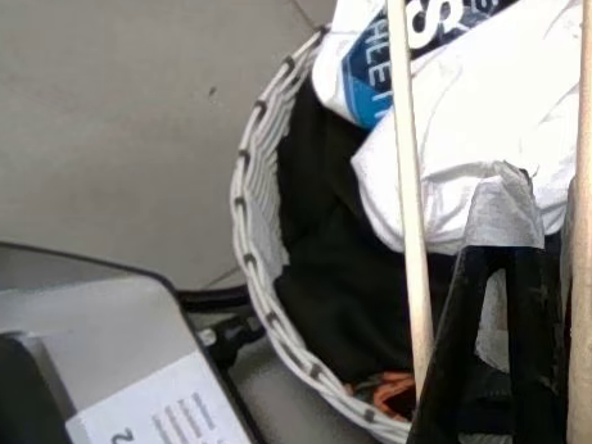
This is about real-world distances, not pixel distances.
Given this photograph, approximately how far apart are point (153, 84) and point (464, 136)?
1.979 ft

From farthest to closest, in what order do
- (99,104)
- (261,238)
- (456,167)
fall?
(99,104)
(261,238)
(456,167)

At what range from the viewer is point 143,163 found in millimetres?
970

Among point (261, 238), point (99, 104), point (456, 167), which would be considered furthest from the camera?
point (99, 104)

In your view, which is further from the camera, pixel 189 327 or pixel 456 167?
pixel 189 327

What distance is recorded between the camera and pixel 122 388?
1.989 feet

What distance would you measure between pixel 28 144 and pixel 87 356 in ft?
1.42

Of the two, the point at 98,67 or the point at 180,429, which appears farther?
the point at 98,67

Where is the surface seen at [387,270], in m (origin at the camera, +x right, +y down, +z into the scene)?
(0.064, 0.034, 0.577)

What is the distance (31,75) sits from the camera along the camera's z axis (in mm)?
1023

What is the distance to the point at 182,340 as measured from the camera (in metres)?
0.62

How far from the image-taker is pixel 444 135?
481 mm

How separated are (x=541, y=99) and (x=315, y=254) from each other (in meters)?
0.21

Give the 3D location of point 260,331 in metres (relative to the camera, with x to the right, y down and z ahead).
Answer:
(-0.025, 0.085, 0.666)

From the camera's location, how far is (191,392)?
1.973 ft

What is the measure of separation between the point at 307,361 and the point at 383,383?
0.08 meters

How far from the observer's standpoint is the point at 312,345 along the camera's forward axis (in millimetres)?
554

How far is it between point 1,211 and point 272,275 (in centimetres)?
47.5

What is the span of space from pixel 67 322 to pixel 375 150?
25.5cm

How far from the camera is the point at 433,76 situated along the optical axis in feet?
1.65

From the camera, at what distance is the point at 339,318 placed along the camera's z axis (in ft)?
1.81

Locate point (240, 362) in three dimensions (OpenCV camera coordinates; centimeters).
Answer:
(-5.1, 14.2, 86.7)
